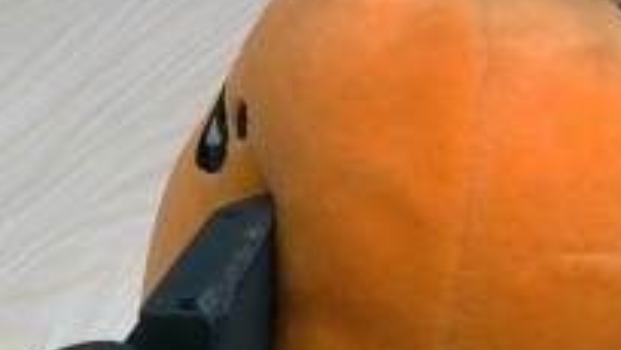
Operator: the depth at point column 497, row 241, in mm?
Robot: Depth: 79 millimeters.
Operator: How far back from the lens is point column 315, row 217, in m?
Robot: Point column 315, row 217 sits about 0.085 meters away.
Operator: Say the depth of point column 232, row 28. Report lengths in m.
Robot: That's 0.383 meters.
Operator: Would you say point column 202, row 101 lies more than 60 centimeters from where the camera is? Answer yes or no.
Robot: No.
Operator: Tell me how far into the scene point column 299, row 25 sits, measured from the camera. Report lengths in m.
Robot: Estimated at 0.091 meters.
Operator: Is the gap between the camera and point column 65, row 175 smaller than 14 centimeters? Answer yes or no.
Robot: No.
